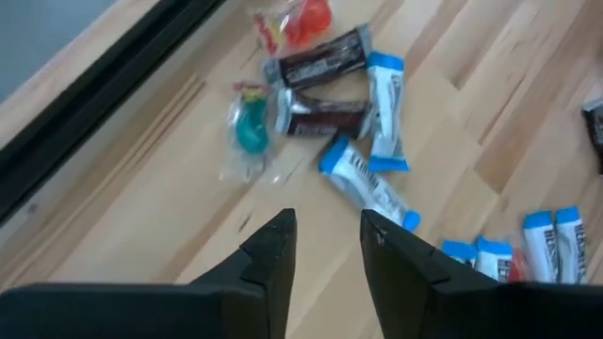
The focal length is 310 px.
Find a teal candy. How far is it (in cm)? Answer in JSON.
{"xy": [252, 132], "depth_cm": 20.1}
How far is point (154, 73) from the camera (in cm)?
19.4
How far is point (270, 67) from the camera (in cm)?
20.4
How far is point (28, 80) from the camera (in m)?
0.17
